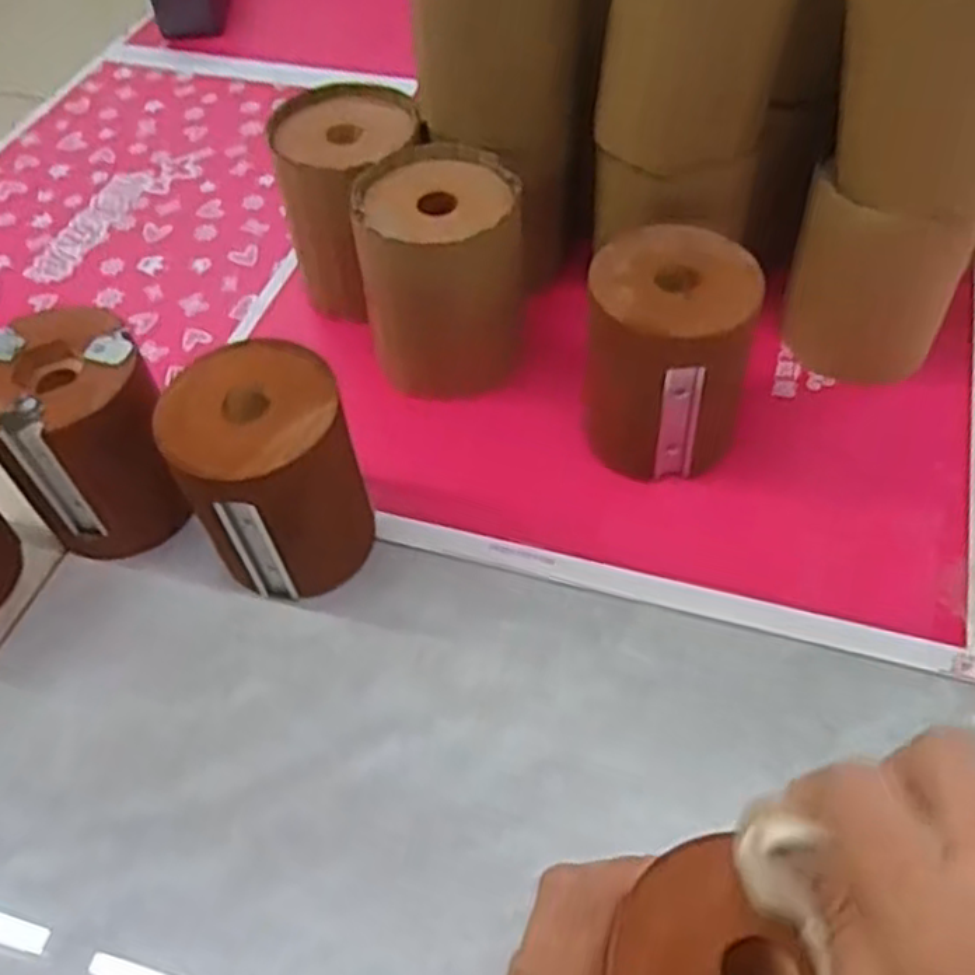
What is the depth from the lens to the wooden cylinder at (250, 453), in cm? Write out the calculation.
Edges: (230, 343), (301, 599)
True size across the line of sight ≈ 12.2 cm
Size in pixels = √((301 - 230)² + (599 - 343)²) = 266 px
Focal length ≈ 960 px
Distance = focal length · true size / size in pixels = 960 · 12.2 / 266 = 44.0 cm
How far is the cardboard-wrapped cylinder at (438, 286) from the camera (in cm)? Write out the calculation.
Edges: (433, 142), (446, 398)
True size across the line of sight ≈ 14.0 cm
Size in pixels = √((446 - 433)² + (398 - 142)²) = 256 px
Distance = focal length · true size / size in pixels = 960 · 14.0 / 256 = 52.5 cm
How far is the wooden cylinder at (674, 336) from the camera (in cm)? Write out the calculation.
Edges: (674, 225), (674, 477)
True size across the line of sight ≈ 12.5 cm
Size in pixels = 477 - 225 = 252 px
Distance = focal length · true size / size in pixels = 960 · 12.5 / 252 = 47.6 cm
